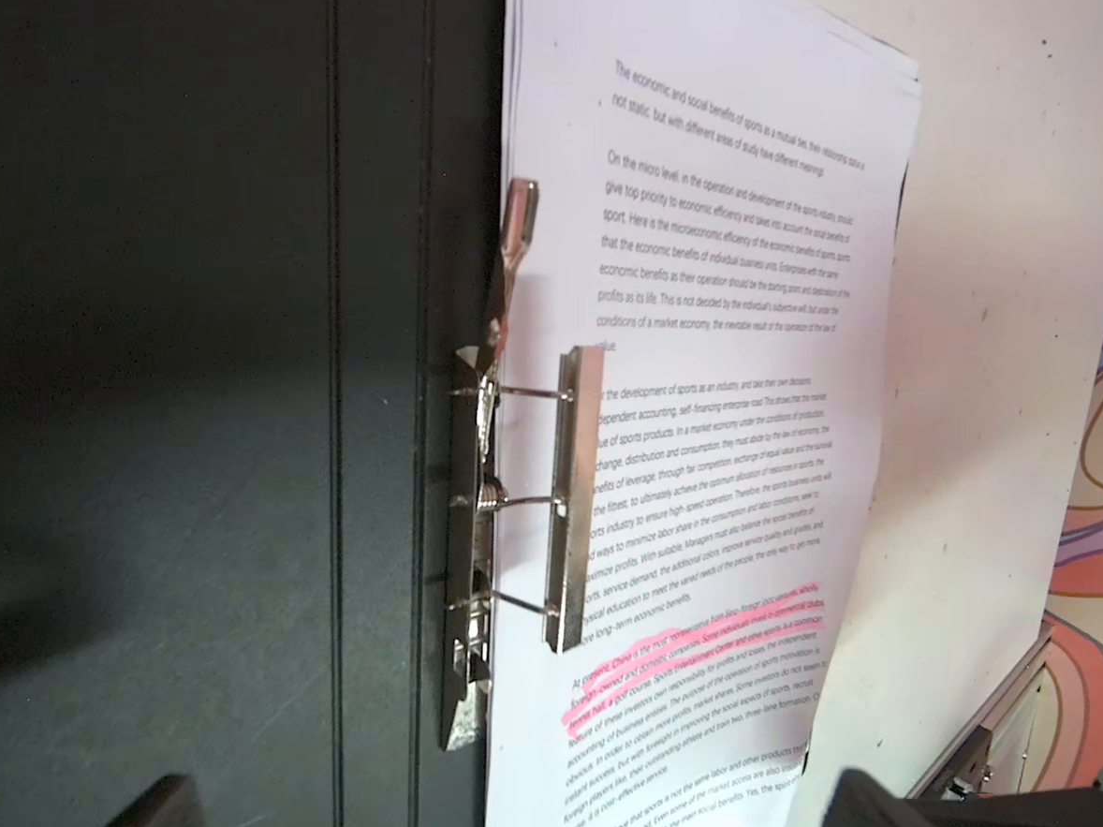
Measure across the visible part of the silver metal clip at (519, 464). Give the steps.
Real size ≈ 3.4 cm
Edge pixels: (451, 463), (594, 467)
Size in the image = √((594 - 451)² + (467 - 463)²) = 143 px
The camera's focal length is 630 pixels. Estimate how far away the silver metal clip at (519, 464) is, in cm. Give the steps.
Distance from the camera = focal length · real size / size in the image = 630 · 3.4 / 143 = 15.0 cm
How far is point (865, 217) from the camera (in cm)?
25.0
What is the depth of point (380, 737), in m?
0.154
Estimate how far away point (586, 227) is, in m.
0.162
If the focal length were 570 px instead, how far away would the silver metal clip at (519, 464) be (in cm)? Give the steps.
Distance from the camera = focal length · real size / size in the image = 570 · 3.4 / 143 = 13.6 cm
